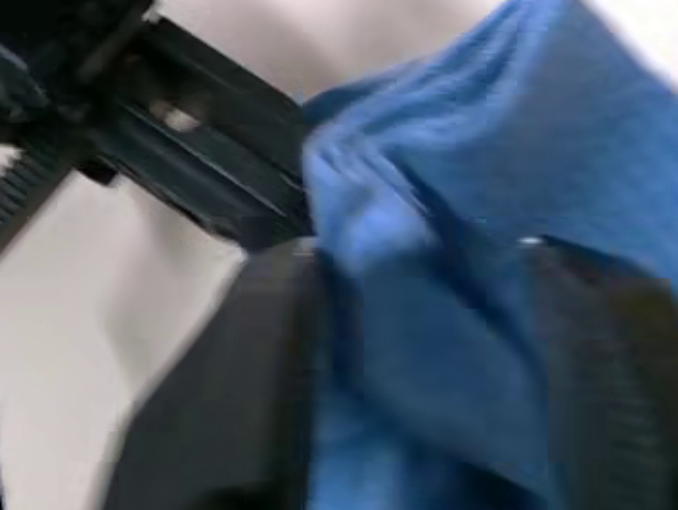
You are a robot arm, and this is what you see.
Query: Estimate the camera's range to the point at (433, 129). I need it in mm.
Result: ~105 millimeters.
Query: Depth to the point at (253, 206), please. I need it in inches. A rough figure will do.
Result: ~6 inches.
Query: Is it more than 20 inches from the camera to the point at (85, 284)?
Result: No.
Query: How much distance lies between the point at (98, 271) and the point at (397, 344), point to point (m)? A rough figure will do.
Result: ~0.14 meters.
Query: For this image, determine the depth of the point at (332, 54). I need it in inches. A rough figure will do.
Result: ~8 inches.
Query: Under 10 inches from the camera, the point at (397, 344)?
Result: Yes.
